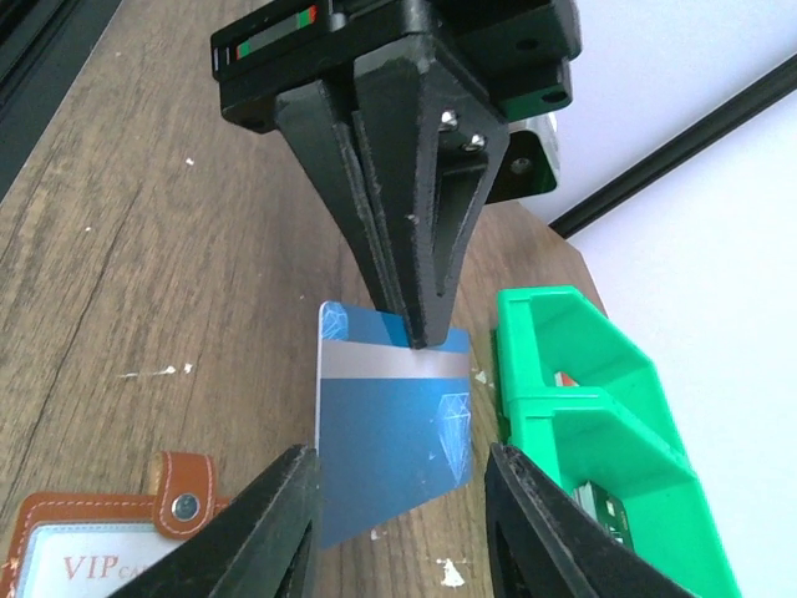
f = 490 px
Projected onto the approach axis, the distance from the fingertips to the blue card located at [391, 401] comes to 3.4cm.
